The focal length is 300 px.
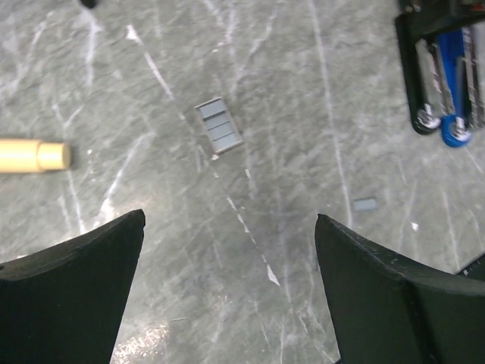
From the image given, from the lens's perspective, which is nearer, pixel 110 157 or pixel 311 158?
pixel 110 157

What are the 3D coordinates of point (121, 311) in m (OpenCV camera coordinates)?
(-0.050, 0.053, 0.121)

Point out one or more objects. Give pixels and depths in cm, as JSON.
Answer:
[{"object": "staples", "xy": [220, 125], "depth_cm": 32.1}]

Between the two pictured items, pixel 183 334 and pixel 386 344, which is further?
pixel 183 334

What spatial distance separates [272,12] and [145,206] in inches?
10.48

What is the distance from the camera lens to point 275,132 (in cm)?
33.1

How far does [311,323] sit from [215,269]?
0.118m

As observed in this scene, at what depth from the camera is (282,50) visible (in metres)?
0.343

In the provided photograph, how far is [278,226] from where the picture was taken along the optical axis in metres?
0.321

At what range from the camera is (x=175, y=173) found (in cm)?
31.1

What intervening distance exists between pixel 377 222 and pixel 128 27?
0.352m

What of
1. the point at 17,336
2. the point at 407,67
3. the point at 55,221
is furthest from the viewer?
the point at 407,67

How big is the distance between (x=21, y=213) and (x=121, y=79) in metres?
0.167

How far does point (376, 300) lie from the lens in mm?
81

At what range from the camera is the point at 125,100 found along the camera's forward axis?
312mm

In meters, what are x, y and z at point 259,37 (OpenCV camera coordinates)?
(0.021, -0.170, 0.340)

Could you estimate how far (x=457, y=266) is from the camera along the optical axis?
13.62 inches

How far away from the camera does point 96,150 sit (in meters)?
0.302
